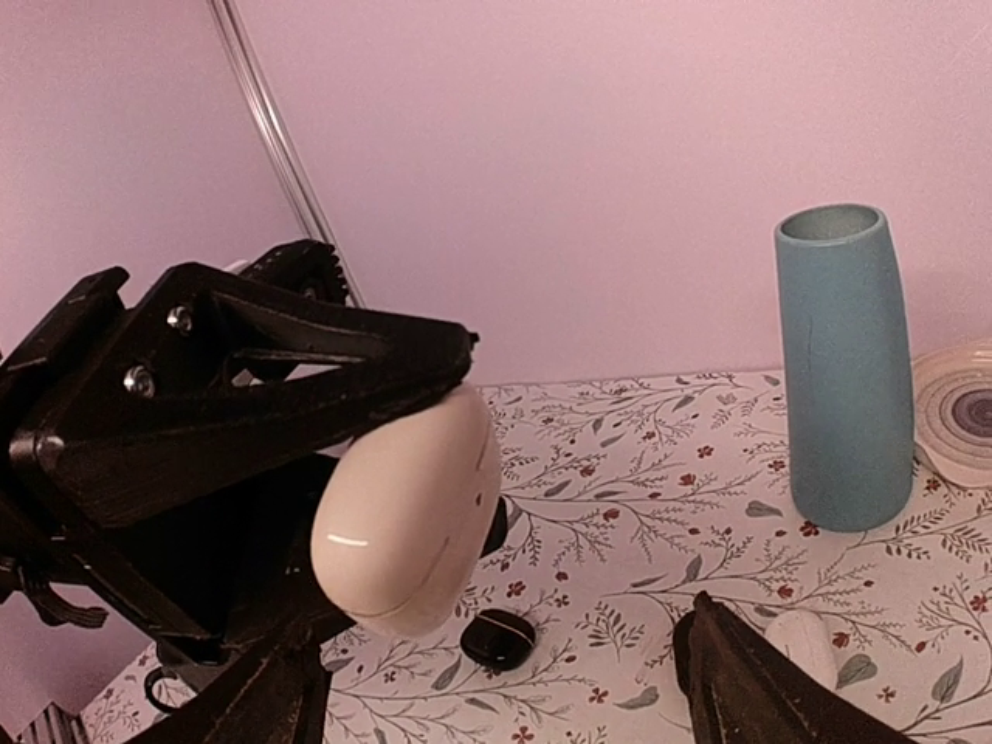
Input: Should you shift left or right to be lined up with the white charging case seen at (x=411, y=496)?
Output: Left, I think.
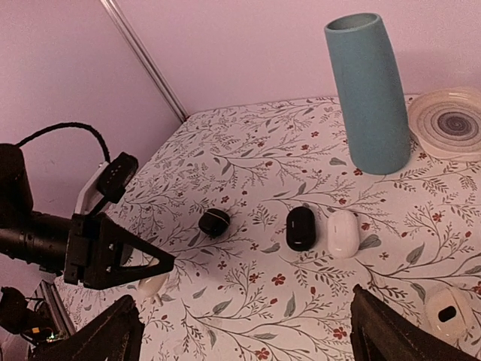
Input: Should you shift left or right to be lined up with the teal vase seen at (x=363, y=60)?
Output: Right, I think.
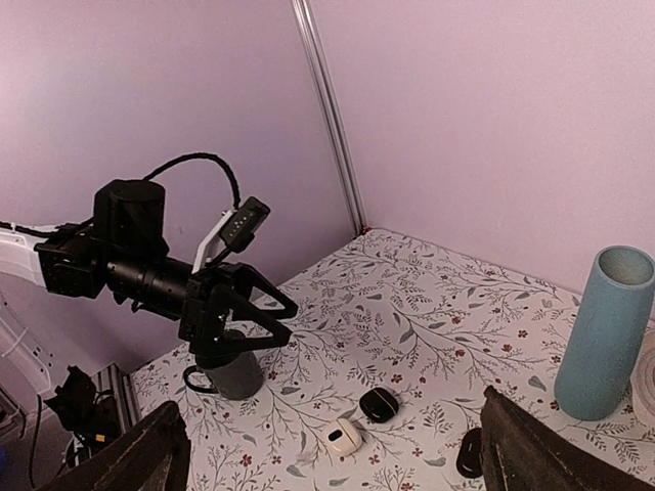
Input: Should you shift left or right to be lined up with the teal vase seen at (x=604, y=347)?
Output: Right, I think.
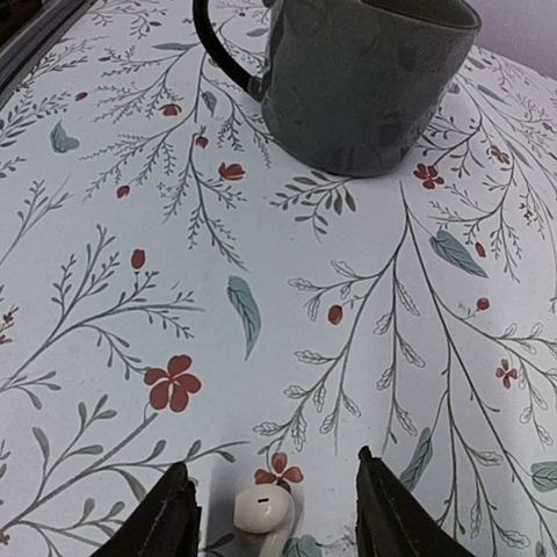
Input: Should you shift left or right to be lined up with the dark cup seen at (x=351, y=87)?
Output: Right, I think.
